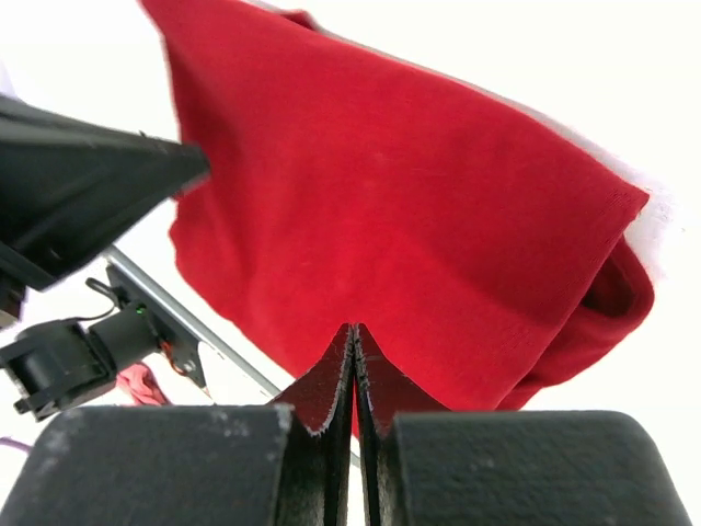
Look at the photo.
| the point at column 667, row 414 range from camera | 16.6 centimeters |
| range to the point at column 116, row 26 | 30.3 centimeters |
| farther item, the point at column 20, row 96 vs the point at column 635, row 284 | The point at column 20, row 96 |
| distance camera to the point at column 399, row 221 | 18.1 centimeters |
